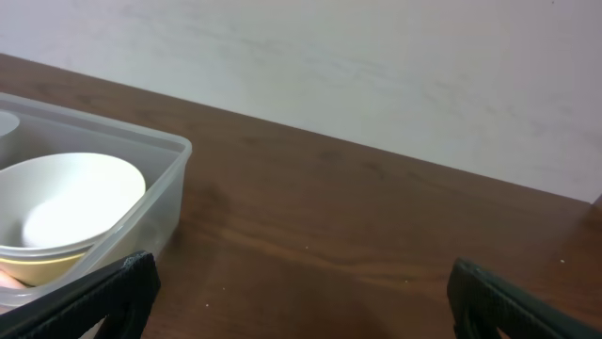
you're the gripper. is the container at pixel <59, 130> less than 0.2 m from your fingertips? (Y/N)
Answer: N
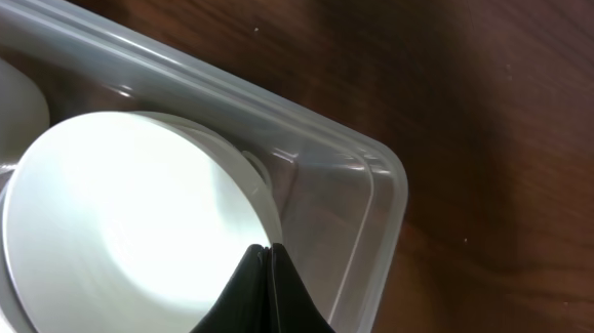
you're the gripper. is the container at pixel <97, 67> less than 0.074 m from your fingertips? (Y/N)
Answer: N
